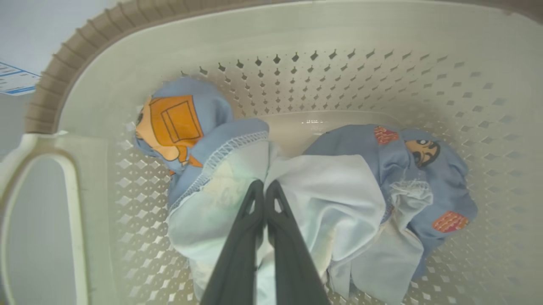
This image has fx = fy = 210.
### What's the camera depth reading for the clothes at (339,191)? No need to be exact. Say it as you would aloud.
ten centimetres

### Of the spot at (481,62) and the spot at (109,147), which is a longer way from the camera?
the spot at (109,147)

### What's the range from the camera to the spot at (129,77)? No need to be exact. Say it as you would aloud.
twelve centimetres

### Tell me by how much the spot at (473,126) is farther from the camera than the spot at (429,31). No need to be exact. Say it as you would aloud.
three centimetres

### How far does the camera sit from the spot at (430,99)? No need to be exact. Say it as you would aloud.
fifteen centimetres

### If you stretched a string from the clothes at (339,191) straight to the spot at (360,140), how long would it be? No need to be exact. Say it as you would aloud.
seven centimetres

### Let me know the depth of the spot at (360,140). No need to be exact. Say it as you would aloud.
sixteen centimetres

